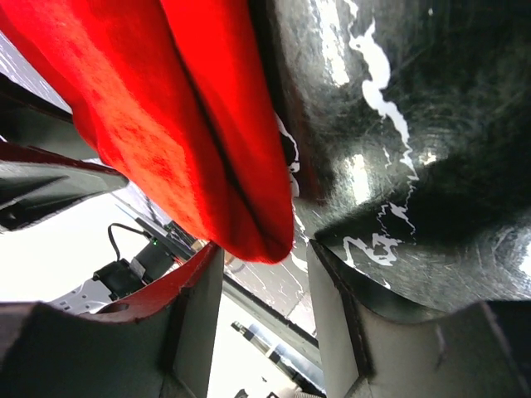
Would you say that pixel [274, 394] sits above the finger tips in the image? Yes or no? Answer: no
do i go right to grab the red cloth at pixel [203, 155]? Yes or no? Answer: no
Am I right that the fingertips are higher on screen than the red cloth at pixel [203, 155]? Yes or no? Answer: no
